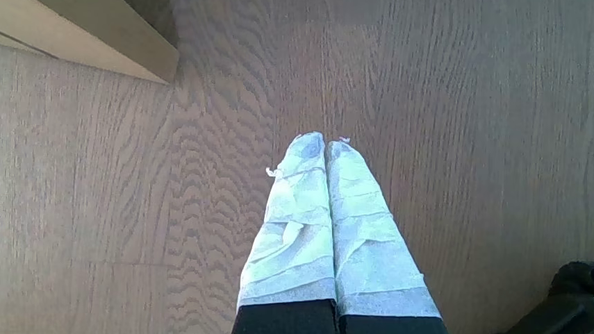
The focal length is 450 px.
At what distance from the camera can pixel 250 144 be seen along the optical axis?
591 millimetres

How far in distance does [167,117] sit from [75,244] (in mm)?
208

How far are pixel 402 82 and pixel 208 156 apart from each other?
272 millimetres

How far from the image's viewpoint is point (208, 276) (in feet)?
1.93

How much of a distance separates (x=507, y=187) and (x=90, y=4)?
0.53 metres

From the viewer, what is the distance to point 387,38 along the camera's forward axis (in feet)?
1.96

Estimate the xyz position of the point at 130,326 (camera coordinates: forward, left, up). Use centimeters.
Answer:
(58.6, 22.0, -21.1)

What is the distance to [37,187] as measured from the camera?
0.58 meters

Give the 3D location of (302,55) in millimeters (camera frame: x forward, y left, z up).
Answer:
(595, -7, 146)

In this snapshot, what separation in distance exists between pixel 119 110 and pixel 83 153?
73 mm

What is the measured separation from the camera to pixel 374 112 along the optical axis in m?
0.60

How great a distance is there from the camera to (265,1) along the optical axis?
0.59m

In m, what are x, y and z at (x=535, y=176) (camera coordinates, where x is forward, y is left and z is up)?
(0.599, -0.310, -0.012)

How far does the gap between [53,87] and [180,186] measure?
211 mm

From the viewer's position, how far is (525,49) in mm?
600

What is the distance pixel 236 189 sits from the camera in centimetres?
58.9

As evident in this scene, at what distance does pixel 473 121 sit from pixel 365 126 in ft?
0.46

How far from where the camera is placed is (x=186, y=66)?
0.59 meters
